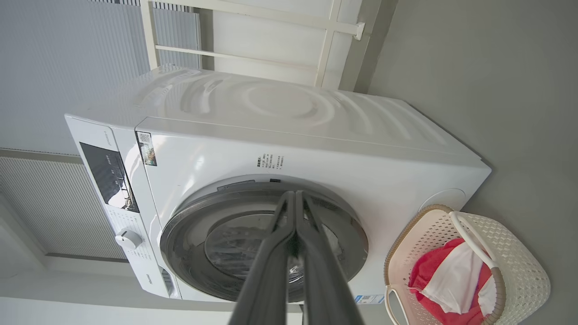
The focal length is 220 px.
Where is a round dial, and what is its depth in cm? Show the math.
Location: (127, 238)
Edges: (120, 230), (136, 248)
Size in the image = sqrt((136 - 120)^2 + (248 - 230)^2) = 24 px
Real size: about 5.6 cm
Depth = focal length * real size / size in the image = 220 * 5.6 / 24 = 51.3 cm
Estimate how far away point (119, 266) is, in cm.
179.2
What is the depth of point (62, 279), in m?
1.652
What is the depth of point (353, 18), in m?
1.086
